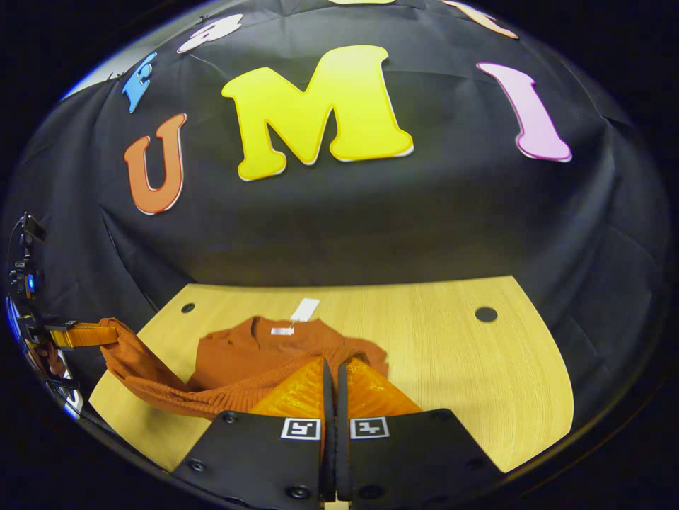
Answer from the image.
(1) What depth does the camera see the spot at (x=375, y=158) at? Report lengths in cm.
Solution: Close to 38.5 centimetres.
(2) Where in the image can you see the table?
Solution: (x=468, y=368)
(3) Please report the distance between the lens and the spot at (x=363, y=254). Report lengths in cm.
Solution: Roughly 52.4 centimetres.
